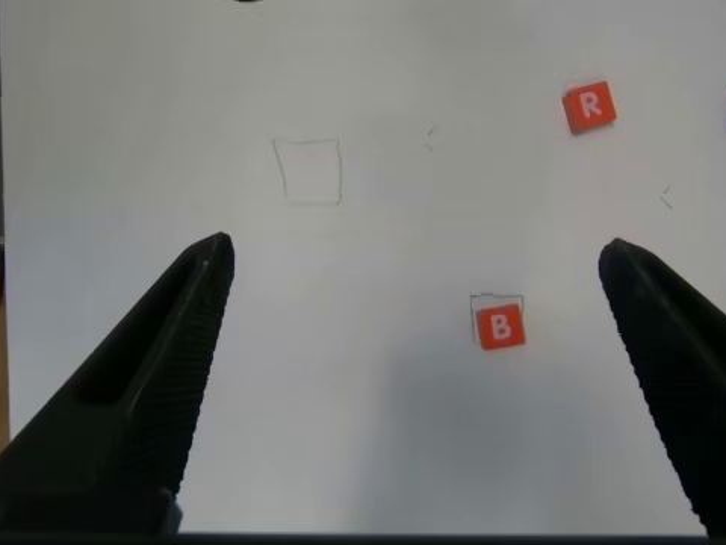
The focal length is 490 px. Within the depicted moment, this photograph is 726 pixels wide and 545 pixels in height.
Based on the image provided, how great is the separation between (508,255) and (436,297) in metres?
0.06

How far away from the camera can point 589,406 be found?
0.36 m

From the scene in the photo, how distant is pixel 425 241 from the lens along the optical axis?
37.0cm

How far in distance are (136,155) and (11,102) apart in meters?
0.11

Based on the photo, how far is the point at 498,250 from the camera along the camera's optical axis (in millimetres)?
367

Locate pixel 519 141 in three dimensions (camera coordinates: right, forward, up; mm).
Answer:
(119, 368, 100)

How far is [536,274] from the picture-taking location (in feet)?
1.20

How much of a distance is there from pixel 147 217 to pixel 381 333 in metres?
0.20

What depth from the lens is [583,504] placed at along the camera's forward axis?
1.172 ft

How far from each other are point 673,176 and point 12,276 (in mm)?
512

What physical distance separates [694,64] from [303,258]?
33.5 centimetres

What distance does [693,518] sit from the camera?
35.3 centimetres

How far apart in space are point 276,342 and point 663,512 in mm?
315

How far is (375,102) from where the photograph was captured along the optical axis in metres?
0.37

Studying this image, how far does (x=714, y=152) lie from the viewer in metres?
0.36

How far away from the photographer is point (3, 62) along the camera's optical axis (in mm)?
387

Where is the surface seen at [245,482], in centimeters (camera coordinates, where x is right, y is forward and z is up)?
(-8.8, 36.9, -15.8)

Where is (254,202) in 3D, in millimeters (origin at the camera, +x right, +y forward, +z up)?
(-82, 376, 54)
